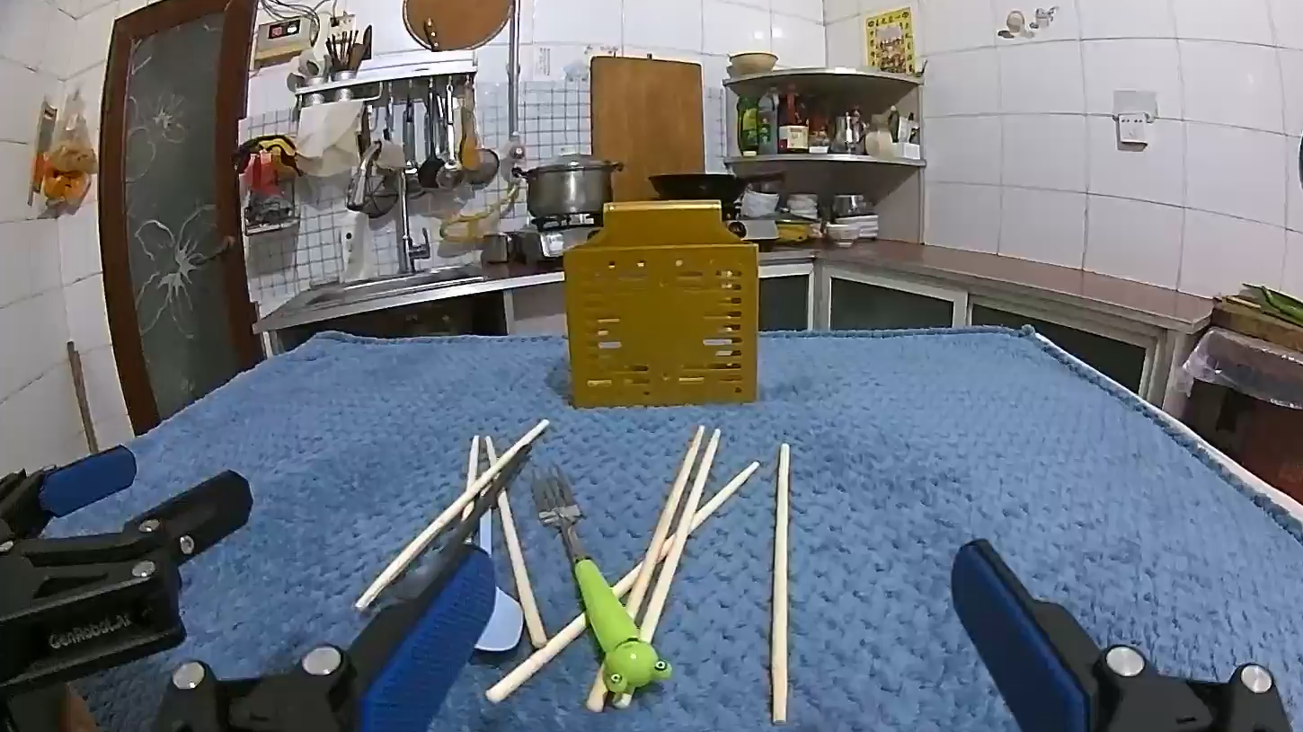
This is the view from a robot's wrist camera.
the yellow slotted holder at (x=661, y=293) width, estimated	6 inches
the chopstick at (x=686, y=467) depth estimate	13 inches
